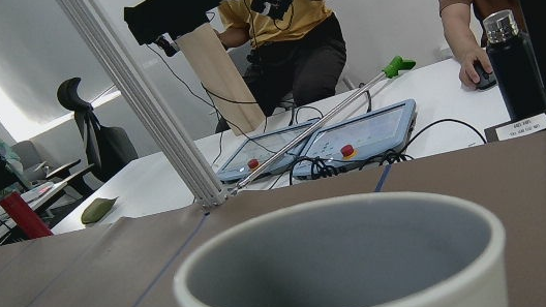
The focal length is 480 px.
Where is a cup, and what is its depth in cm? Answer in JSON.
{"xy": [370, 294], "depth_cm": 16.5}
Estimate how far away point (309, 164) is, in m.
1.131
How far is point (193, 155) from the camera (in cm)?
93.9
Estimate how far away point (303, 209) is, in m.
0.161
